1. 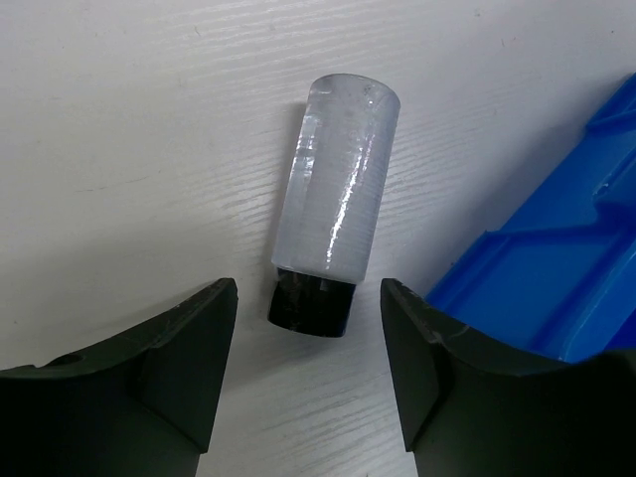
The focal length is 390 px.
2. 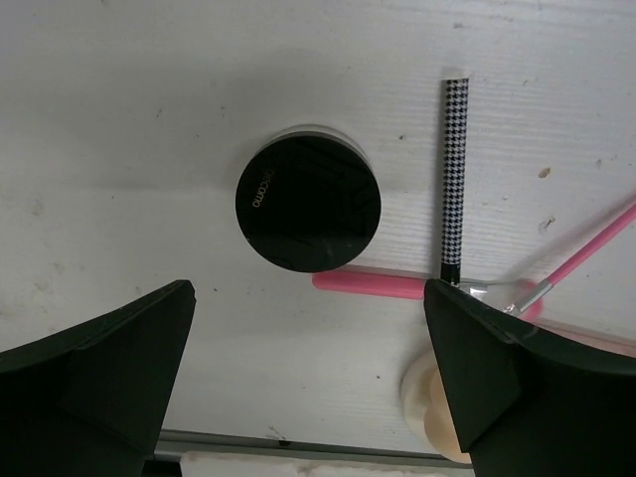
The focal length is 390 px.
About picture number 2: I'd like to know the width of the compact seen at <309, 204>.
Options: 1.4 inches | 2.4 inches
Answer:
2.4 inches
